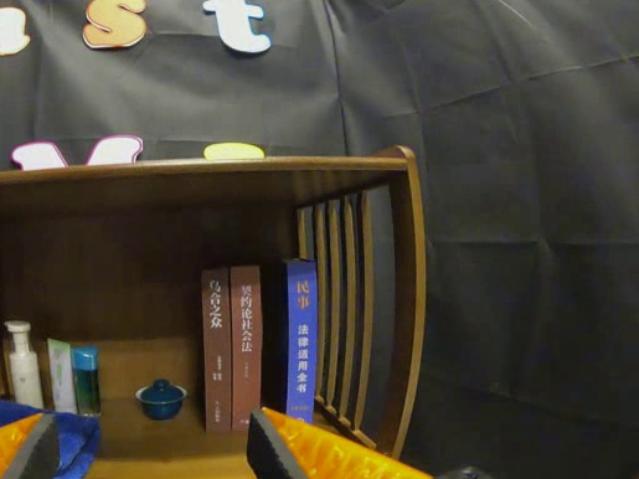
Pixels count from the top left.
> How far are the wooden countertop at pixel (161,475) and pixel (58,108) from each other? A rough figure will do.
1030 mm
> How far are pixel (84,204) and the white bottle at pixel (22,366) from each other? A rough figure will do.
293 mm
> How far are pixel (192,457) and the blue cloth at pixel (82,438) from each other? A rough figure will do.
143 mm
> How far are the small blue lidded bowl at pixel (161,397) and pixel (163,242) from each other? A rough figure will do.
290 mm
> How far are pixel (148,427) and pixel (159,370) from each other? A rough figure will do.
149 mm
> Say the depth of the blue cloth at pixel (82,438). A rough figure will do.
351 mm
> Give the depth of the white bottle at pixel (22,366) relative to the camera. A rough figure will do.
433 mm
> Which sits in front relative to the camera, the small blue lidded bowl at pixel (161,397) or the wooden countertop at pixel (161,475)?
The wooden countertop
